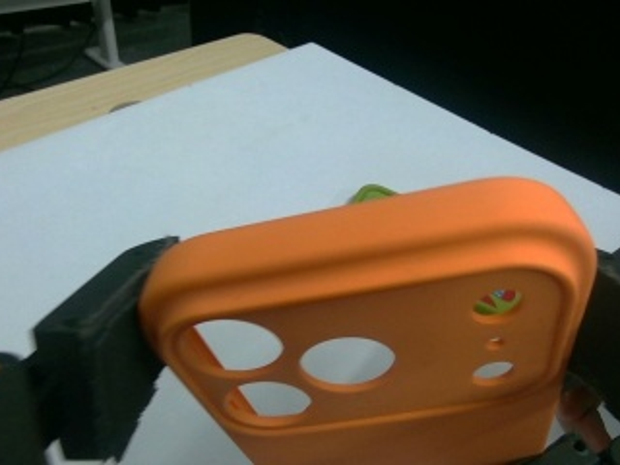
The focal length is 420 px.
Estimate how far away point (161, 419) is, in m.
0.20
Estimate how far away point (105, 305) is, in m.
0.07
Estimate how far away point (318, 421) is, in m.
0.09
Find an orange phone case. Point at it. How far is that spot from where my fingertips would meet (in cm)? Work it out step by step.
Where the fingertips would meet: at (361, 260), depth: about 11.4 cm
Orange phone case: at (440, 274), depth: about 6.2 cm
Forward = object depth - fingertip depth = 6.2 - 11.4 = -5.2 cm
Right of the fingertips: about 0.7 cm
Down from the fingertips: about -0.1 cm
Distance = sqrt(forward^2 + right^2 + down^2) = sqrt((-5.2)^2 + 0.7^2 + (-0.1)^2) = 5.2 cm
